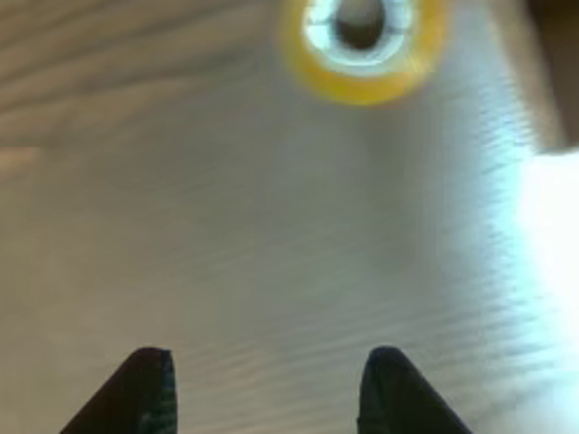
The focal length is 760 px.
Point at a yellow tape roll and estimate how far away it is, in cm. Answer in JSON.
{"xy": [360, 59], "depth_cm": 25.6}
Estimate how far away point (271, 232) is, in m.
0.308
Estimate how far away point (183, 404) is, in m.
0.356
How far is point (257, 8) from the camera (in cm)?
27.1
